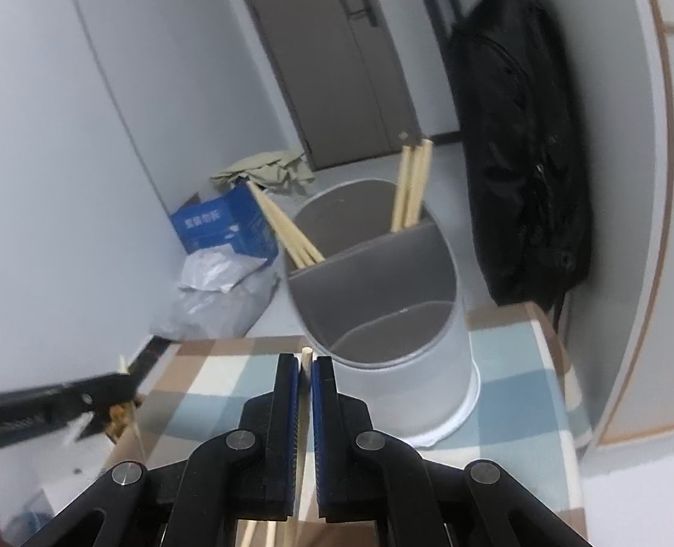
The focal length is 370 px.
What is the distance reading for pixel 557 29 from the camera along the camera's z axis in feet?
1.056

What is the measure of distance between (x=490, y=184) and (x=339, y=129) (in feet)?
7.509

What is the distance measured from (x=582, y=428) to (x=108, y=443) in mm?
1086

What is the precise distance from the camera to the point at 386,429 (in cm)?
25.2

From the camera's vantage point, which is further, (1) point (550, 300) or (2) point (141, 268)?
(2) point (141, 268)

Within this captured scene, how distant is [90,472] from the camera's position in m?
0.723

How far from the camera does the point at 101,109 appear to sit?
3.529 ft

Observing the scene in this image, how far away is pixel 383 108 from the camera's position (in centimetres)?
235.0

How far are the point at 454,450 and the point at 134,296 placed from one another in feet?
4.076

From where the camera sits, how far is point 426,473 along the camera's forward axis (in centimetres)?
7.0

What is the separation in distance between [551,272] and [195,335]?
1.108 m

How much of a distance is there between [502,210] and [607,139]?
17.2cm

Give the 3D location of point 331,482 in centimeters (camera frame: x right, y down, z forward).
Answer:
(0.0, 4.5, 7.1)

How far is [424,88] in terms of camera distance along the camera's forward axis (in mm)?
2193

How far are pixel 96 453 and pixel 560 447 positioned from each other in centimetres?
106.2

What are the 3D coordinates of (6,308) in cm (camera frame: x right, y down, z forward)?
(-91.3, 10.1, 71.7)

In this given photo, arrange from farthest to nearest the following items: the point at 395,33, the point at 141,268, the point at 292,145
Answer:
the point at 292,145 > the point at 395,33 > the point at 141,268

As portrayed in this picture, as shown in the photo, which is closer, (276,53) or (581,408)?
(581,408)

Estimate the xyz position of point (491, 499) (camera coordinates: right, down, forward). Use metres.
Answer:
(0.033, 0.047, 0.061)

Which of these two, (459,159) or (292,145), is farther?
(292,145)

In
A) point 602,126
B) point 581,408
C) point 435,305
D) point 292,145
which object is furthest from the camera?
point 292,145

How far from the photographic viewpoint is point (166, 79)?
1.430 metres

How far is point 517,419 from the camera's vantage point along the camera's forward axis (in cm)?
24.7
